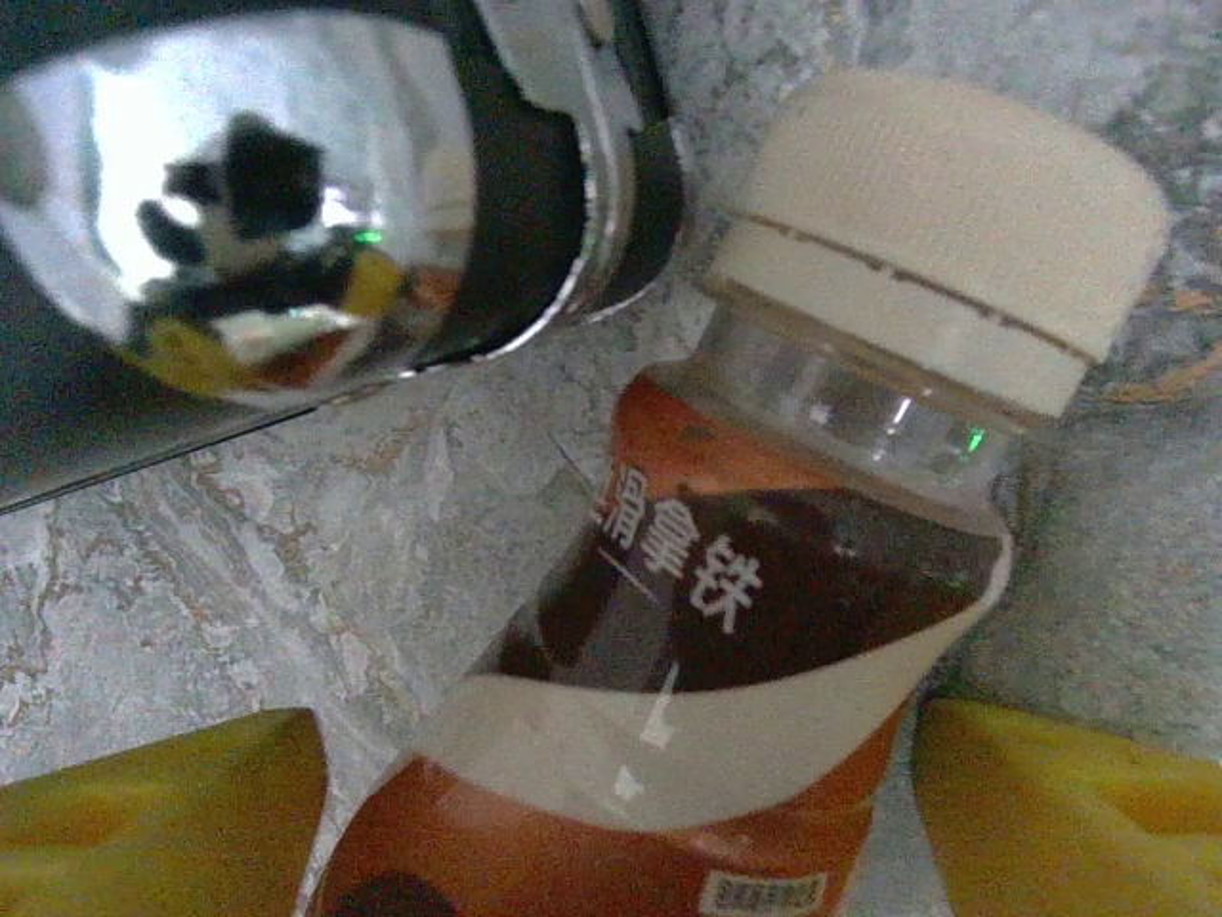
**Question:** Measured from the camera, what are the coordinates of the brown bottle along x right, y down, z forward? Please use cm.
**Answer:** [0.4, 2.2, 5.6]

